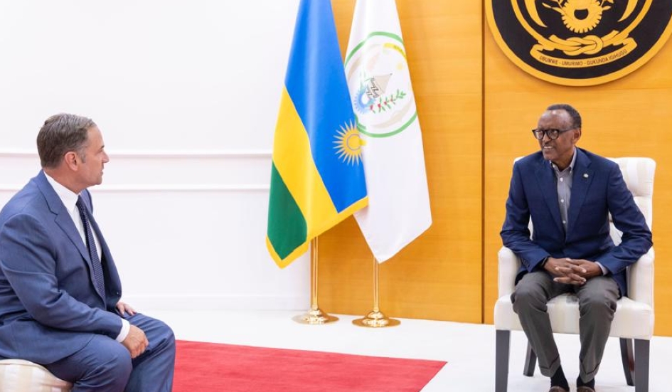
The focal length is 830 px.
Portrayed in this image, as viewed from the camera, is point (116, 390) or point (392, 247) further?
point (392, 247)

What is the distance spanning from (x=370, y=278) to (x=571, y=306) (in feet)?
7.53

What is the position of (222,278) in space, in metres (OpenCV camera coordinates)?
(-0.82, 0.60, 5.96)

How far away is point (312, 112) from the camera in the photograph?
5280 millimetres

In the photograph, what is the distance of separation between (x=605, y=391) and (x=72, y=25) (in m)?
4.43

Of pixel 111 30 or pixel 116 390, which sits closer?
pixel 116 390

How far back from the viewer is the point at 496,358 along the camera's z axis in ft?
11.4

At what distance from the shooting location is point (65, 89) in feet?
19.8

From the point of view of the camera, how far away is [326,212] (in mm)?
5258

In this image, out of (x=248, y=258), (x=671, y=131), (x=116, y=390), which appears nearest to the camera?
(x=116, y=390)

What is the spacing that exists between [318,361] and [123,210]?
2.38m

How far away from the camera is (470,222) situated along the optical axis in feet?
17.5

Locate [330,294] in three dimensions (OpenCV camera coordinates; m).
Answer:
(-0.04, 0.68, 5.70)

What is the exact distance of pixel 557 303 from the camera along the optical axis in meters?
3.44

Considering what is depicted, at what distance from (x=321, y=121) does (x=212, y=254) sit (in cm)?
139

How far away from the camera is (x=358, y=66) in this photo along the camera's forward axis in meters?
5.33

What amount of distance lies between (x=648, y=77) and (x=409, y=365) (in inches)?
89.8

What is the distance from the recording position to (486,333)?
5.04 m

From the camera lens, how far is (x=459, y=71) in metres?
5.34

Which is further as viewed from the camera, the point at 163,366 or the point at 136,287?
the point at 136,287

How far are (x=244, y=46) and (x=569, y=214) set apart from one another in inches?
119

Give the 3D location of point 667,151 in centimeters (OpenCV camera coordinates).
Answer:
(195, -26, 495)

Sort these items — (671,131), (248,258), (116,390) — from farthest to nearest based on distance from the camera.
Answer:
1. (248,258)
2. (671,131)
3. (116,390)
